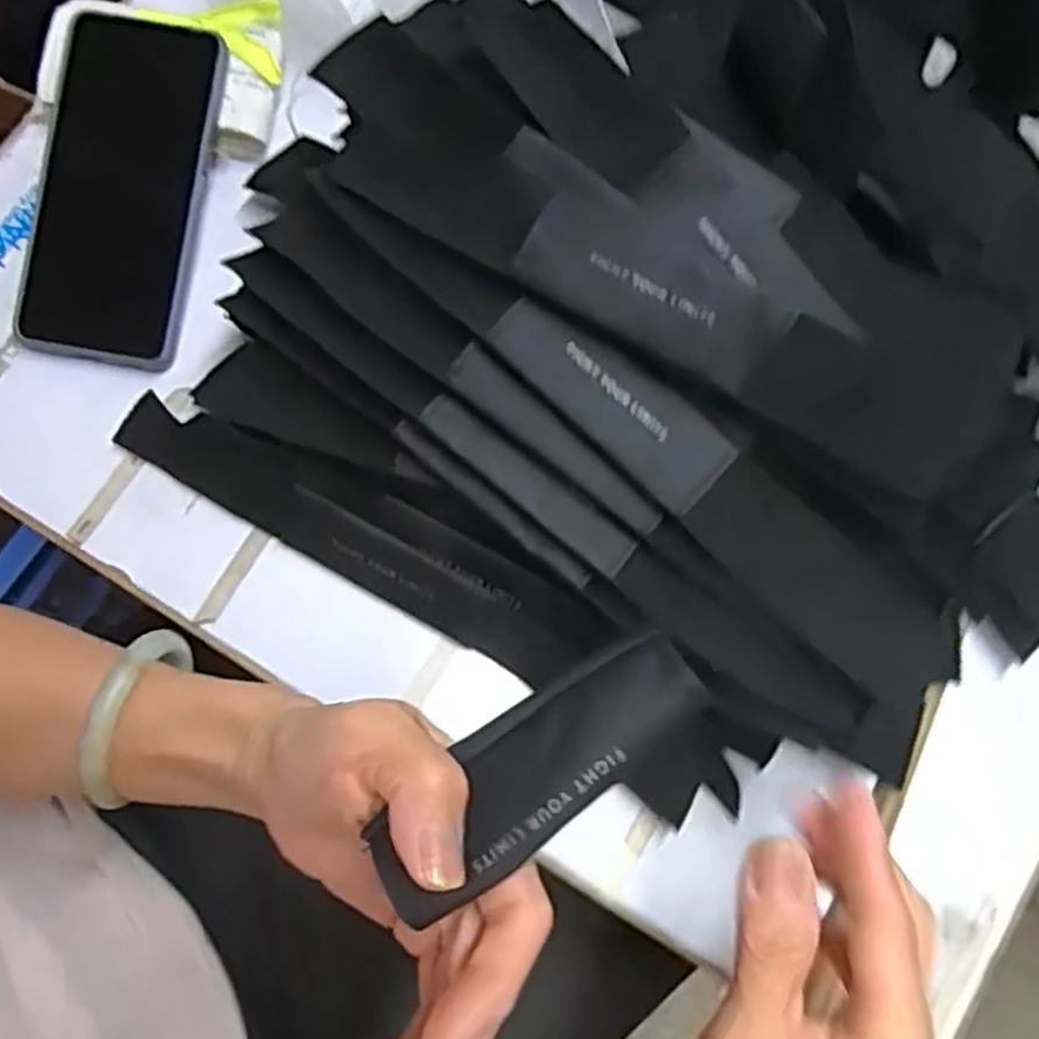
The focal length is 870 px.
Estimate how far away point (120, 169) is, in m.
0.426
